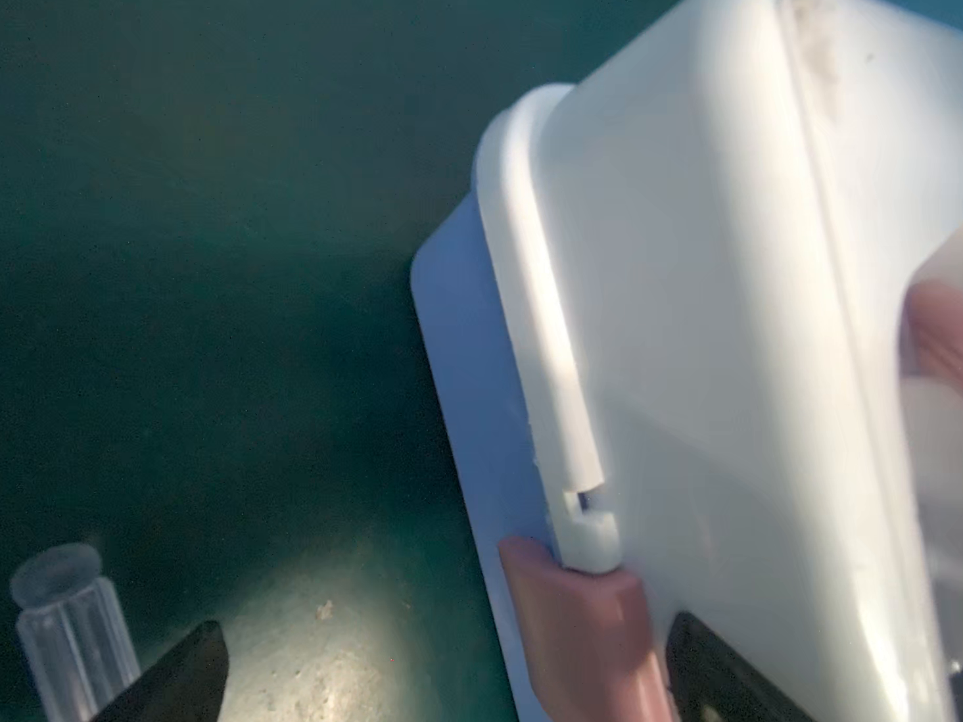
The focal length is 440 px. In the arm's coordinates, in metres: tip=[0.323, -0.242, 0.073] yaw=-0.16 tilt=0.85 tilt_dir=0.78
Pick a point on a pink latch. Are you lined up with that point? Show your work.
Pink latch: pixel (578, 623)
Where the gripper would land if it went straight down: (343, 569)
Gap right in the picture: about 0.028 m
Gap up in the picture: about -0.002 m
Picture right, in the arm's axes = (cos(yaw), sin(yaw)) = (cos(-0.16), sin(-0.16)) = (0.987, -0.159)
Picture up, in the arm's axes = (-sin(yaw), cos(yaw)) = (0.159, 0.987)
Move = gap right * picture right + gap up * picture up = 0.028 * (0.987, -0.159) + (-0.002) * (0.159, 0.987) = (0.027, -0.006) m
Goal = tip + move = (0.323, -0.242) + (0.027, -0.006) = (0.350, -0.248) m
Length of the move = sqrt(0.027^2 + (-0.006)^2) = 0.028 m
Lined up (within 0.02 m)? 0.028 >= 0.02, so no
